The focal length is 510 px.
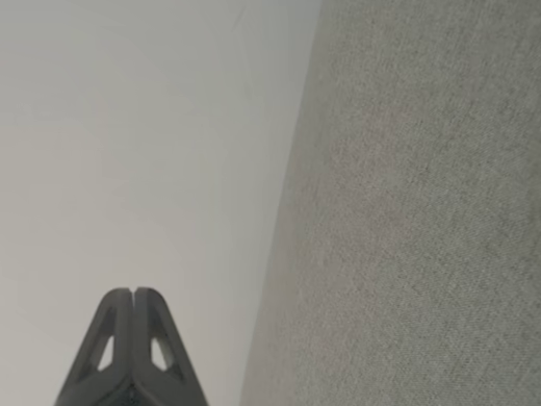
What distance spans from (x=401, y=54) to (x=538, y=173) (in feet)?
0.339

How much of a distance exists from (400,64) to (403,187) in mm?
58

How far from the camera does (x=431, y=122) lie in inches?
9.31

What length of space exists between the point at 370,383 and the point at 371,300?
0.138ft

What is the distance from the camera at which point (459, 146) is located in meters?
0.219

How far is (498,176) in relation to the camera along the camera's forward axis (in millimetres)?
199

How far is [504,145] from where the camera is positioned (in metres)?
0.196

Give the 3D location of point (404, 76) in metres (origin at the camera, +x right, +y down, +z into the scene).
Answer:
(0.058, -0.057, 0.258)

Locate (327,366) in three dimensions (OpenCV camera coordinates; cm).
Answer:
(3.3, 10.0, 33.2)

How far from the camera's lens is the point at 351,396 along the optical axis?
0.301 meters

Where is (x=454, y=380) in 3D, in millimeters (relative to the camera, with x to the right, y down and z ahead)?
(68, 68, 219)

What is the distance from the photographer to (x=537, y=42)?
184 mm

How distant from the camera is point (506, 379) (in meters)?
0.195

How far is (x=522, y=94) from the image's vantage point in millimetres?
189

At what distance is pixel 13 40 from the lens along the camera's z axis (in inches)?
16.32
